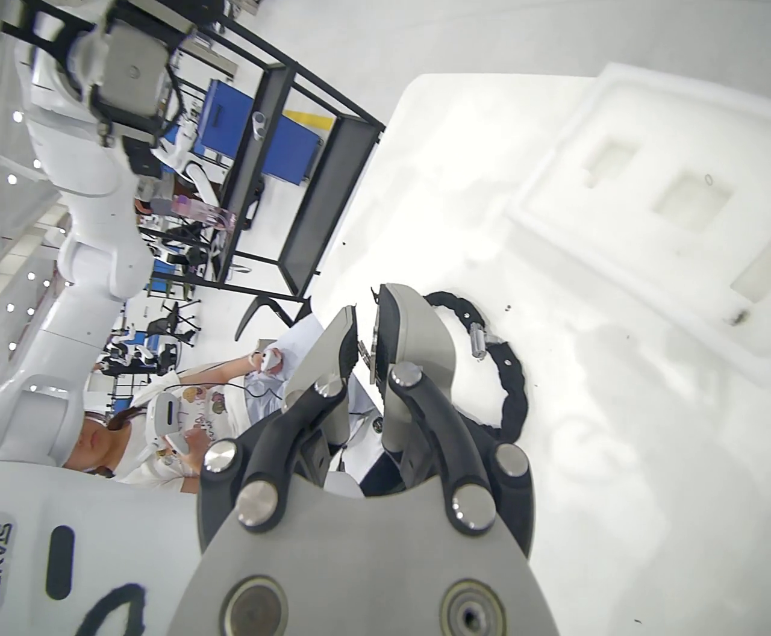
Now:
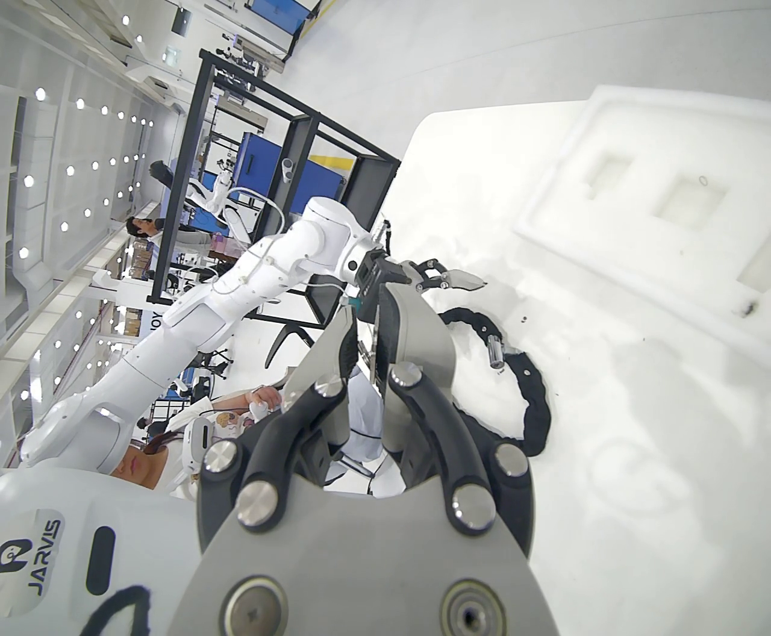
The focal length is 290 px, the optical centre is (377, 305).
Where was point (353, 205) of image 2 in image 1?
[331, 170]
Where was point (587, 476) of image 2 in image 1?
[560, 466]
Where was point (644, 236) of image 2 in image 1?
[641, 232]
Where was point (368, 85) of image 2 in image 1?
[351, 36]
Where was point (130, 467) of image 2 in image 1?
[90, 440]
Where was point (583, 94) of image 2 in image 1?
[578, 70]
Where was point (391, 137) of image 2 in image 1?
[375, 96]
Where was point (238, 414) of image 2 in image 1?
[206, 388]
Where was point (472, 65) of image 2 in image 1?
[464, 25]
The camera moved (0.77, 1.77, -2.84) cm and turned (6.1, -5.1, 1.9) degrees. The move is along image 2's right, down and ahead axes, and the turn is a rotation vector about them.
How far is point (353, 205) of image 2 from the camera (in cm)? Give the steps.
In image 1: (331, 170)
Lens distortion: small
Corrected for the turn = (331, 170) rotated by (-6.1, 5.1, -1.9) degrees = (355, 208)
Disparity in y = 208 - 205 = 3 px, too small to triangulate
Estimated depth ≈ 134.5 cm
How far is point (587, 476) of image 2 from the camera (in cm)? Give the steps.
In image 1: (560, 466)
Lens distortion: too large to triangulate
Estimated depth ≈ 30.4 cm
